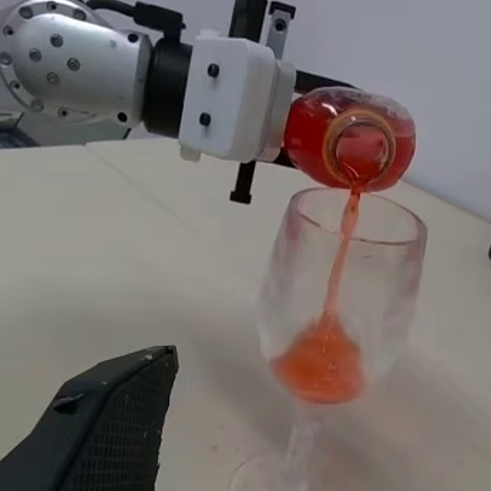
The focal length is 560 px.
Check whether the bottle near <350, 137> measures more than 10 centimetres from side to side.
no

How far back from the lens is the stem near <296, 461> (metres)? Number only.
0.313

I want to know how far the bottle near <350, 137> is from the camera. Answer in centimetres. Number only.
24.0

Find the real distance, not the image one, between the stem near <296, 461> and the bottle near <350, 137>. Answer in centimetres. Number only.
17.7

